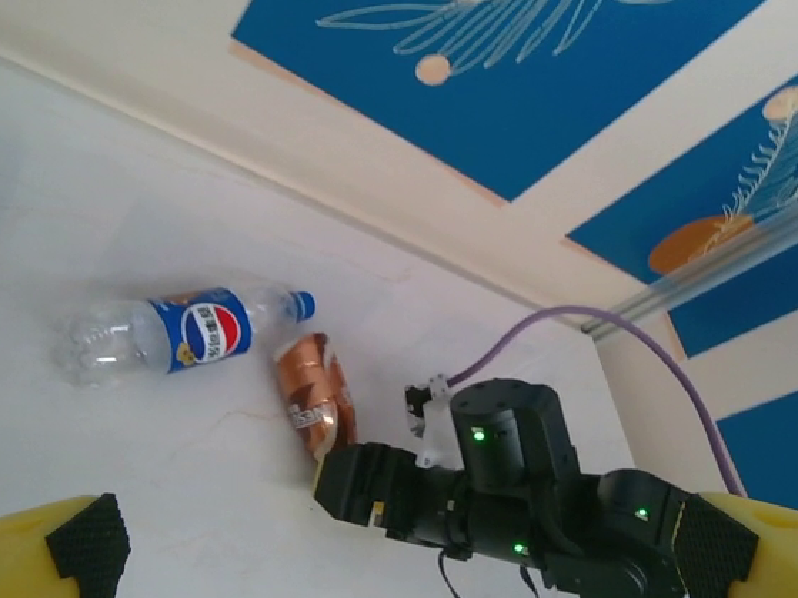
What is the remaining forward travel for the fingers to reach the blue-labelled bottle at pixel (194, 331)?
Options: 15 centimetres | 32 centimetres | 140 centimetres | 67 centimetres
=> 32 centimetres
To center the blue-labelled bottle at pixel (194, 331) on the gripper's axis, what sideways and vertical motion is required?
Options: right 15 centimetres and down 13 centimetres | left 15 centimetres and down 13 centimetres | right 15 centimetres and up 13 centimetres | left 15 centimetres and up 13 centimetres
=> left 15 centimetres and down 13 centimetres
